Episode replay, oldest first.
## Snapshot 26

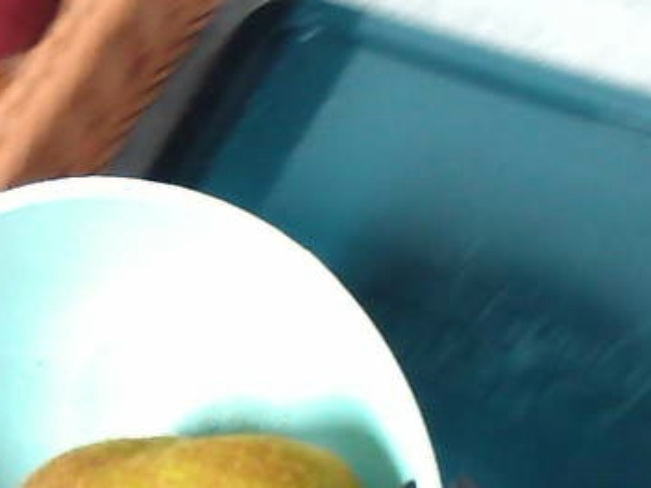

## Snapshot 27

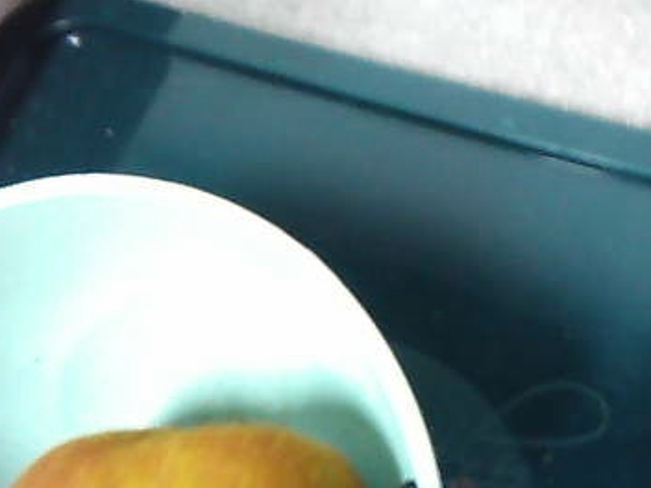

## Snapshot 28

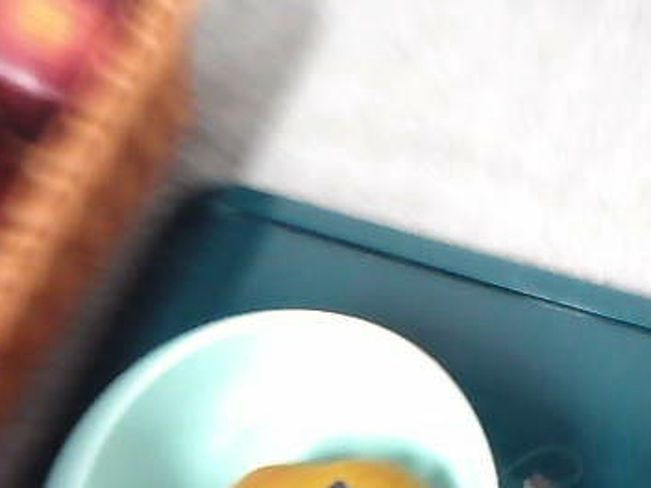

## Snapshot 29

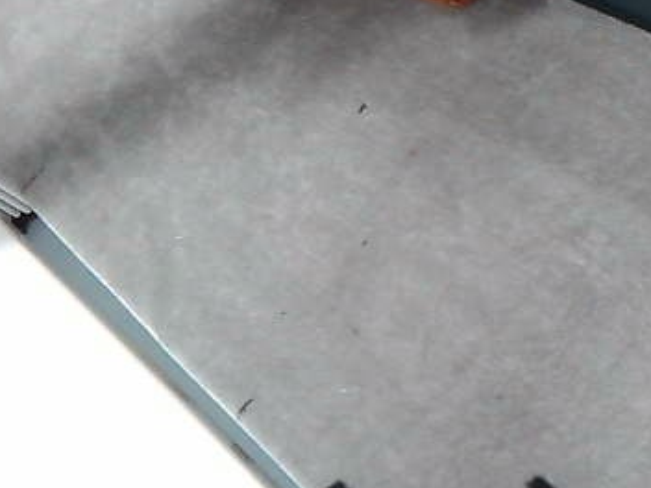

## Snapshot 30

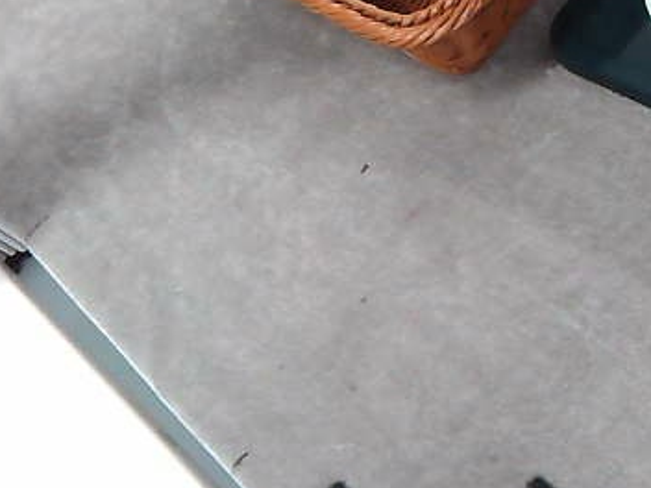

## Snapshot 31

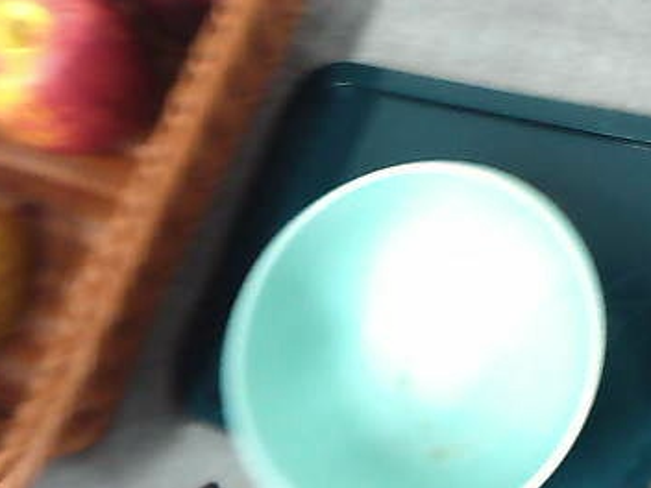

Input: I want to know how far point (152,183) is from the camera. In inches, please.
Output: 12.4 inches
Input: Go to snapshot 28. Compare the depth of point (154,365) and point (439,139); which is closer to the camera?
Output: Point (154,365)
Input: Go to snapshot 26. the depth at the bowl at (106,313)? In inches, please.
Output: 6.5 inches
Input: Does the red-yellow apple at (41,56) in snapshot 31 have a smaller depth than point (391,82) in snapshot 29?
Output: Yep
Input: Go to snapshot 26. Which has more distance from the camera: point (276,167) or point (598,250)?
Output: Point (276,167)
